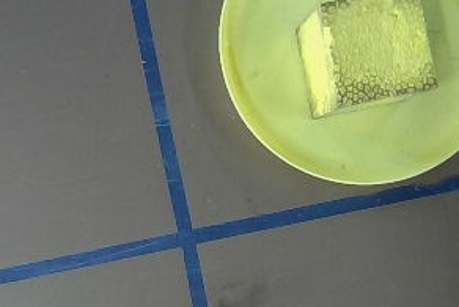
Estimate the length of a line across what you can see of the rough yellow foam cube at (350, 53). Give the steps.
Real size: about 7.5 cm
Endpoints: (303, 63), (428, 39)
Size in the image = sqrt((428 - 303)^2 + (63 - 39)^2) = 127 px
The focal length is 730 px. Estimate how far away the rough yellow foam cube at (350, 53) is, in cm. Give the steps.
Depth = focal length * real size / size in the image = 730 * 7.5 / 127 = 43.1 cm
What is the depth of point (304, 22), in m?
0.452
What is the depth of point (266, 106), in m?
0.475
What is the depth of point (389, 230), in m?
0.480
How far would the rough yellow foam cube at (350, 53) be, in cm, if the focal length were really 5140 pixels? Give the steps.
Depth = focal length * real size / size in the image = 5140 * 7.5 / 127 = 303.5 cm
